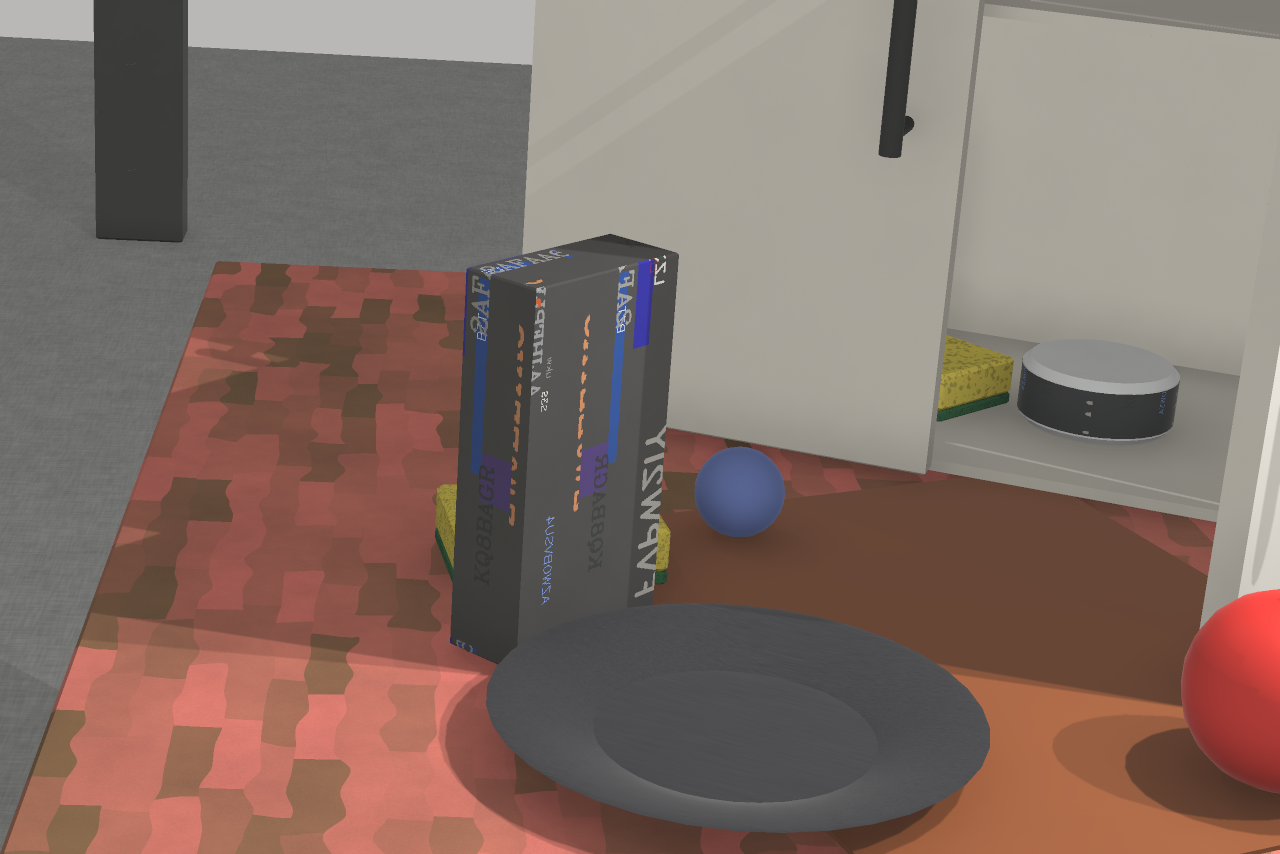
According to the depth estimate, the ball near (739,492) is 109.7 cm from the camera.
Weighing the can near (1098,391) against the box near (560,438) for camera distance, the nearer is the box.
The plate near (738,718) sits 93.3 cm from the camera.
